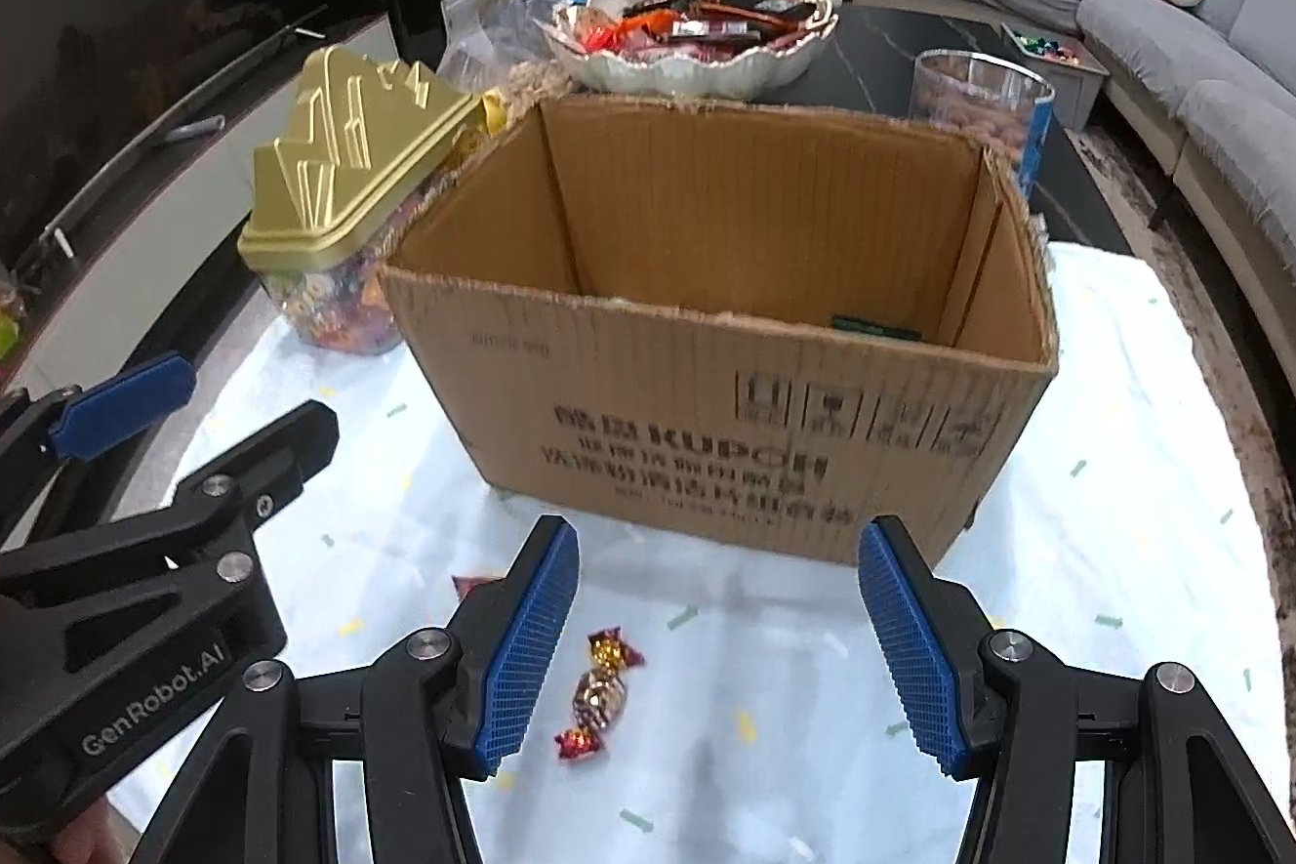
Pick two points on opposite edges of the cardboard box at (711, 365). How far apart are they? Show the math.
True span ≈ 19.9 cm
Edges: (683, 531), (756, 107)
Span in pixels = √((756 - 683)² + (531 - 107)²) = 430 px
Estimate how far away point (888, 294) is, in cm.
32.0
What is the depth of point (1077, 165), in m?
0.528
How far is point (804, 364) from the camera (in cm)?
16.7
